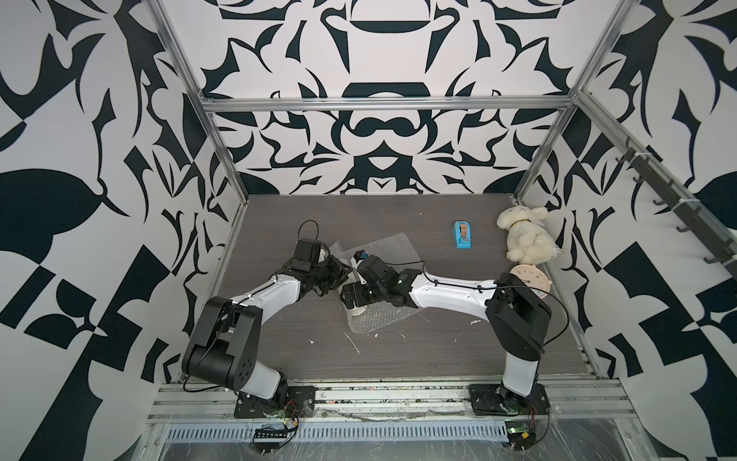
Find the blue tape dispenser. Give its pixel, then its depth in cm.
(462, 229), 106.4 cm
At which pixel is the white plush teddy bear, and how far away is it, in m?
(530, 241), 0.956 m
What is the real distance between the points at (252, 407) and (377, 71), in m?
0.995
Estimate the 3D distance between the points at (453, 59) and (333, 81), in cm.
36.8
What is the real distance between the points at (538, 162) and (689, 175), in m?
0.518
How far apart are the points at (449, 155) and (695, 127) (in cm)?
64.6
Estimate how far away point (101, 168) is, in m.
0.605
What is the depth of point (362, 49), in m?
0.833
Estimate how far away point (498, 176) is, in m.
1.200
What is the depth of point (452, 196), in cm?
124.4
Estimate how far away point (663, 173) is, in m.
0.653
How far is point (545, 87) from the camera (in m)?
0.926
